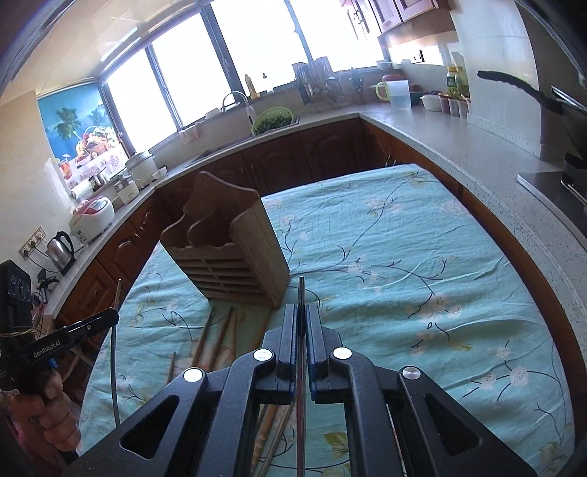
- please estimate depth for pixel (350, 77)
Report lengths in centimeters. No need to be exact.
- Approximately 117 centimeters
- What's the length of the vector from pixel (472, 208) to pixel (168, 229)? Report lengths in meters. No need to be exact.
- Approximately 0.52 meters
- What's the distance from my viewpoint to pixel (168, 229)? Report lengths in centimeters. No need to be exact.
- Approximately 28 centimeters
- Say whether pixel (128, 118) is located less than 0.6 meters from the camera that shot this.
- Nope
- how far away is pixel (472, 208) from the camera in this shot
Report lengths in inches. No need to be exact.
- Approximately 13 inches
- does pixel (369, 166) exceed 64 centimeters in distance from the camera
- Yep
